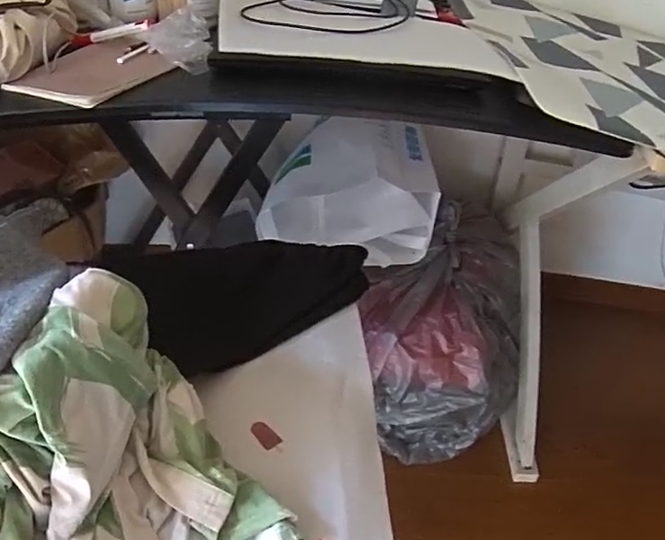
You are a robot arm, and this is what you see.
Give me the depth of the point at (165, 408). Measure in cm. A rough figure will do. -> 60 cm
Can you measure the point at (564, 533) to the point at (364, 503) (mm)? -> 745 mm
